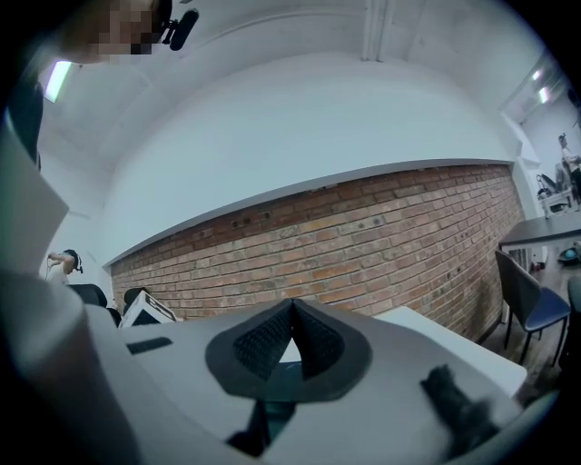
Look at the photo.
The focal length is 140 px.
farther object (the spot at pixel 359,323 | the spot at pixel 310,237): the spot at pixel 310,237
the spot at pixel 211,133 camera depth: 29.0 inches
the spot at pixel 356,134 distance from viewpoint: 22.6 inches
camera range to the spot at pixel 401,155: 20.4 inches
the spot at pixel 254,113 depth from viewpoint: 27.8 inches
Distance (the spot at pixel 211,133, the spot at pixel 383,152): 41.1 inches
